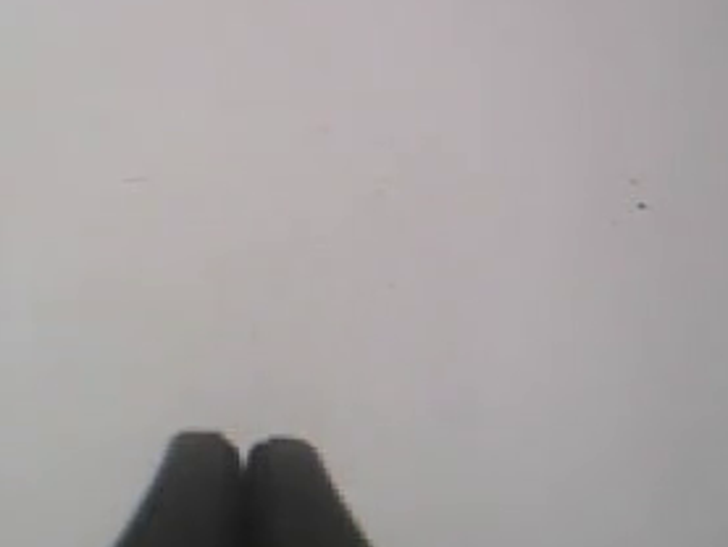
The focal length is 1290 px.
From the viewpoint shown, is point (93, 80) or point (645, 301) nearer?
point (645, 301)

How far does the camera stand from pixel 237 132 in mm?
438

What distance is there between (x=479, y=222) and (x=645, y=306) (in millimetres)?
57

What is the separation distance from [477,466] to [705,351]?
8.0cm

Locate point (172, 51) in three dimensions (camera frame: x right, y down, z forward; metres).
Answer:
(-0.072, -0.083, 0.476)

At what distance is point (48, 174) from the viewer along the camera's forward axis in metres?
0.416

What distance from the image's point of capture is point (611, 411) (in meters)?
0.350

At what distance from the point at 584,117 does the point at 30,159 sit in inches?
7.52

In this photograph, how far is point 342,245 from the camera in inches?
15.61

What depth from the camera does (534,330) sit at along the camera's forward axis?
1.221 ft

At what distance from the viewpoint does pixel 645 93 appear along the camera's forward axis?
470 mm

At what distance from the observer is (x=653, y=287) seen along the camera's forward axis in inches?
15.33

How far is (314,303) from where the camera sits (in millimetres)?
376

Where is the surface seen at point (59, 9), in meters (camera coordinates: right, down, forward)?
(-0.120, -0.104, 0.496)

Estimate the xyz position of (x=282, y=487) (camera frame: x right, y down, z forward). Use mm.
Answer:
(-7, 17, 104)

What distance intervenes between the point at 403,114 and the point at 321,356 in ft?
0.405

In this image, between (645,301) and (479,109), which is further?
(479,109)

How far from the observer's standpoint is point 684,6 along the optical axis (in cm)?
52.1

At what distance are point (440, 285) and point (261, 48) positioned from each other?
14.3 centimetres

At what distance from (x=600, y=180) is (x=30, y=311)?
0.187 metres
